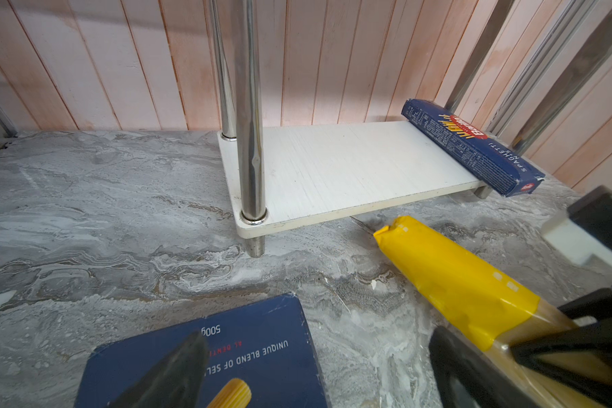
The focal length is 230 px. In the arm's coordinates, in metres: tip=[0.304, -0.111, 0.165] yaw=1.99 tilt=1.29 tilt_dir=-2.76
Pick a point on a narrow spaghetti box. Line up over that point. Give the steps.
Narrow spaghetti box: pixel (486, 157)
Going straight down, the gripper lands at: (299, 389)
Gap right in the image ≈ 0.284 m
Gap up in the image ≈ 0.284 m
Image right, in the arm's axes = (cos(yaw), sin(yaw)) = (cos(1.99), sin(1.99)) = (-0.407, 0.913)
Image up, in the arm's axes = (-sin(yaw), cos(yaw)) = (-0.913, -0.407)
Move = gap right · image right + gap up · image up = 0.284 · (-0.407, 0.913) + 0.284 · (-0.913, -0.407) = (-0.375, 0.144) m
Goal = tip + move = (0.304, -0.111) + (-0.375, 0.144) = (-0.071, 0.033) m
Distance to move = √((-0.375)² + 0.144²) = 0.402 m
Lined up to begin with (within 0.02 m)? 0.402 ≥ 0.02, so no
